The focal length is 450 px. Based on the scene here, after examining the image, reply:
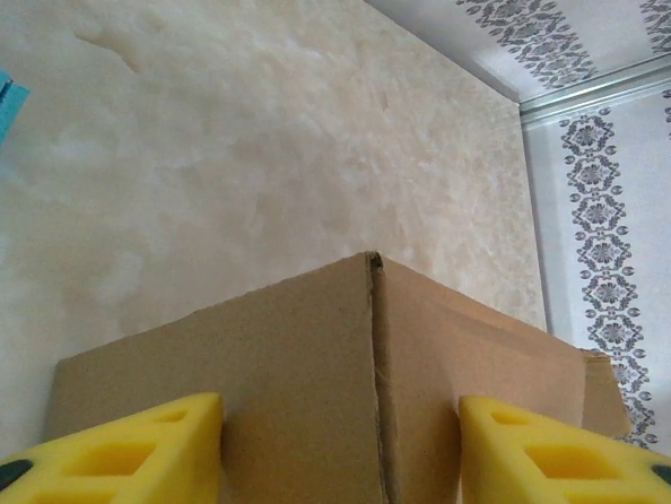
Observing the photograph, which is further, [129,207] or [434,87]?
[434,87]

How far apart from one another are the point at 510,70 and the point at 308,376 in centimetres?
61.6

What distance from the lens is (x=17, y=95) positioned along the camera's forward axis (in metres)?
0.147

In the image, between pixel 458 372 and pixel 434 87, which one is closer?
pixel 458 372

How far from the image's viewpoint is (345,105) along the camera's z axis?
0.333m

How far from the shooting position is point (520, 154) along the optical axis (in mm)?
637

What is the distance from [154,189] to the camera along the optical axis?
0.210m

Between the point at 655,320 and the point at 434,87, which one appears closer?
the point at 434,87

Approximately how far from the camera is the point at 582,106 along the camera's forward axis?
0.670m

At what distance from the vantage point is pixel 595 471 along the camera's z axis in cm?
6.7

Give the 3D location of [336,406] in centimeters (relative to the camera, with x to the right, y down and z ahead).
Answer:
(0.0, 2.7, 7.8)

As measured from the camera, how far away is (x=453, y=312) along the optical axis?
103 millimetres

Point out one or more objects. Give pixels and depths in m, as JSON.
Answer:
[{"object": "box", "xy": [376, 410], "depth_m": 0.074}]

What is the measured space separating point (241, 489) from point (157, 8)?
0.229 meters

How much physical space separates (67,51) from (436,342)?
19.6 cm

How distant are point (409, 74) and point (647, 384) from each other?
55.2 cm

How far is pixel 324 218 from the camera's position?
300 mm

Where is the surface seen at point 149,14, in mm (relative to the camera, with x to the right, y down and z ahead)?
(-92, -118, 219)
